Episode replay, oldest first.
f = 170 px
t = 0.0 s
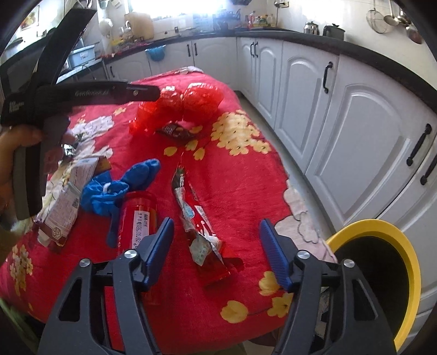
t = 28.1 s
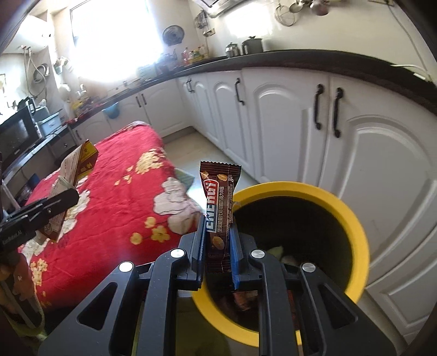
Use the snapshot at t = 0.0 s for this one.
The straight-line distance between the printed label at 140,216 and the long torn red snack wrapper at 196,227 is 44 mm.
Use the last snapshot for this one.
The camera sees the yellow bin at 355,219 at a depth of 191 mm.
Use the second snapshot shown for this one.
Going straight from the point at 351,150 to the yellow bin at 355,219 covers 208 mm.
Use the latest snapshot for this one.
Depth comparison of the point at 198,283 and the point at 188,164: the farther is the point at 188,164.
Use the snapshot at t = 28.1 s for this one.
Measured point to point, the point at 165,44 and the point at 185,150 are 1524 mm apart.
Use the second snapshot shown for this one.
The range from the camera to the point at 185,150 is 1575 mm.
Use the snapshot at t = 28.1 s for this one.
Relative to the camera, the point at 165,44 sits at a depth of 1579 mm.
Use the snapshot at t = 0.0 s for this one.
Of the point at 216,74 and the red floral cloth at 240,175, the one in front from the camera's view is the red floral cloth at 240,175.
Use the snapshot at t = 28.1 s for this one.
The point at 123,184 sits 306 mm from the camera.
